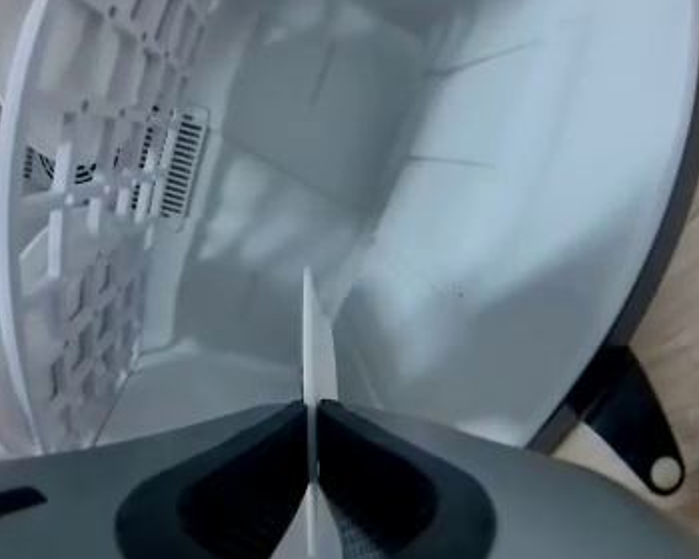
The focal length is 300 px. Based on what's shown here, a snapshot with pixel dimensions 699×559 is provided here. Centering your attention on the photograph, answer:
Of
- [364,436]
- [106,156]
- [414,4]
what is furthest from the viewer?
[414,4]

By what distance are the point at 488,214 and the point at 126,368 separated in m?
0.28

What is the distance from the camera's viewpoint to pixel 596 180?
82 millimetres

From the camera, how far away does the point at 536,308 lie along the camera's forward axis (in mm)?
97

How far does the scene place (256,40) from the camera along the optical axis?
0.598 ft

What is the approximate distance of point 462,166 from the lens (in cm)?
15.1

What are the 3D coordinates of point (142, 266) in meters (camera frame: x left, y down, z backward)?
(0.166, -0.008, -0.211)

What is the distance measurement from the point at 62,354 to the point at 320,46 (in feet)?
0.86

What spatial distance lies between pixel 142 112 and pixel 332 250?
0.588ft

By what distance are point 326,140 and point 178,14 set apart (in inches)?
5.47

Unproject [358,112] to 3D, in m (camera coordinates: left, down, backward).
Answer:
(-0.009, -0.133, -0.220)

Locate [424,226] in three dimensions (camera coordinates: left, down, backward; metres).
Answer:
(-0.044, -0.031, -0.173)

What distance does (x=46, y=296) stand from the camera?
0.09 meters

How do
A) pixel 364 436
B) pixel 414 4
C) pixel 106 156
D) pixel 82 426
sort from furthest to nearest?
pixel 414 4, pixel 82 426, pixel 106 156, pixel 364 436

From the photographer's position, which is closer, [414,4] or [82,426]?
[82,426]

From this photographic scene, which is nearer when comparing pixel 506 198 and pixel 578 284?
pixel 578 284

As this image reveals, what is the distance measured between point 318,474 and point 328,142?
22.1cm

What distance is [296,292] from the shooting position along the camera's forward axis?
27.3 cm

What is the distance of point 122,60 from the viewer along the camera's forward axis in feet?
0.28

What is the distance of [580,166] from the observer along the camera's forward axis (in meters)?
0.09

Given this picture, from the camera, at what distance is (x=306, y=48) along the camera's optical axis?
7.60 inches

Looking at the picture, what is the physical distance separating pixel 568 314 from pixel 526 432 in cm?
4.1

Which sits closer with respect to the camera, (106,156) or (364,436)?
(364,436)
